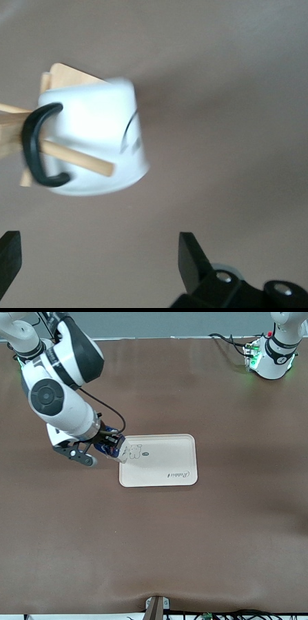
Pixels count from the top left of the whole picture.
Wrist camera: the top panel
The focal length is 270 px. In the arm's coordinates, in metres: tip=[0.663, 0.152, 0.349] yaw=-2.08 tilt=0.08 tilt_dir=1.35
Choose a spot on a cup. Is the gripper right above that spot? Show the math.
Cup: pixel (97, 132)
Spot straight below the gripper: (126, 157)
Error right in the picture ≈ -0.010 m
Error up in the picture ≈ 0.067 m
Picture right, in the arm's axes = (cos(yaw), sin(yaw)) = (cos(-2.08), sin(-2.08)) = (-0.487, -0.873)
Picture up, in the arm's axes = (-sin(yaw), cos(yaw)) = (0.873, -0.487)
Move = error right × picture right + error up × picture up = -0.010 × (-0.487, -0.873) + 0.067 × (0.873, -0.487) = (0.063, -0.024) m
Target = tip + move = (0.663, 0.152) + (0.063, -0.024) = (0.726, 0.128) m
Length of the move = √(0.063² + (-0.024)²) = 0.067 m
Lined up (within 0.02 m)? 0.067 ≥ 0.02, so no
